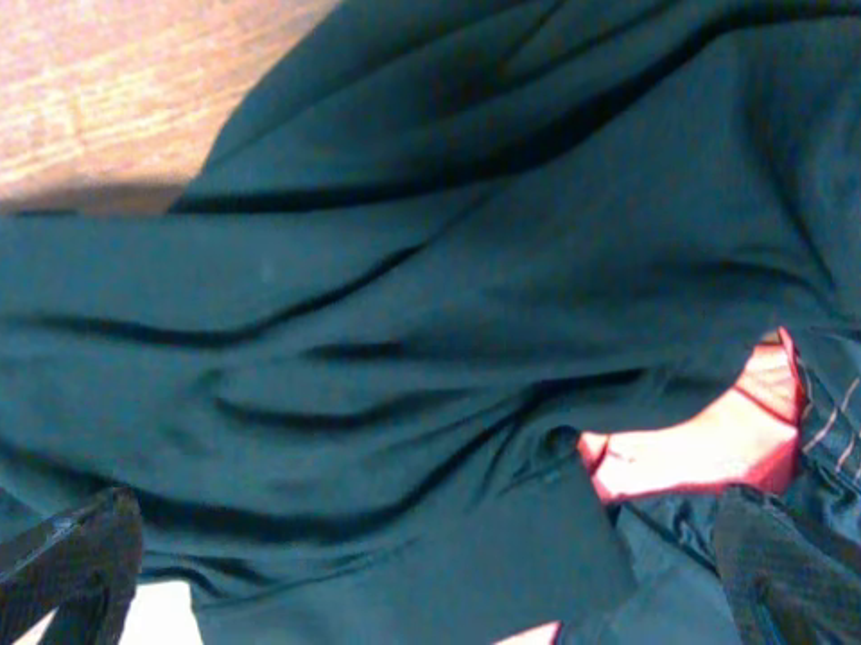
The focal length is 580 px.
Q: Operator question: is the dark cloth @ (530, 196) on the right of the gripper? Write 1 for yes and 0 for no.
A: 1
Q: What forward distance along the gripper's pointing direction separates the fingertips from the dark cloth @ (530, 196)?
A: 0.204 m.
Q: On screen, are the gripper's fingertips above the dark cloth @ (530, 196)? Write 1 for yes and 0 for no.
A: 0.
